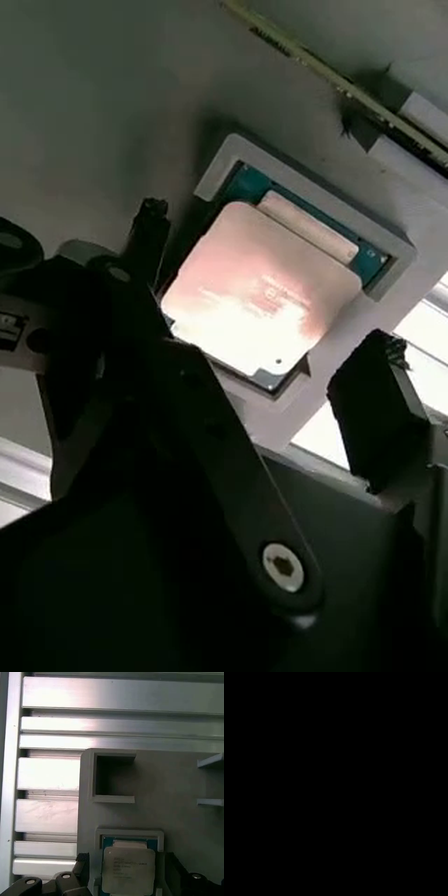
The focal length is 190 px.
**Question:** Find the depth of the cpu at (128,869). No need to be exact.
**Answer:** The cpu at (128,869) sits about 6 inches away.

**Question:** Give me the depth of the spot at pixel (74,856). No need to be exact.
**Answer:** It's 7 inches away.

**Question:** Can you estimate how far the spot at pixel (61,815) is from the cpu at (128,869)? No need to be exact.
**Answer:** It comes to 3 inches.

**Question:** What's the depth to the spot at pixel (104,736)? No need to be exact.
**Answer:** Roughly 7 inches from the viewpoint.

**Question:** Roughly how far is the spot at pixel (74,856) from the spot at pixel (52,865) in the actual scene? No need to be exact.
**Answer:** That's roughly 1 inch.

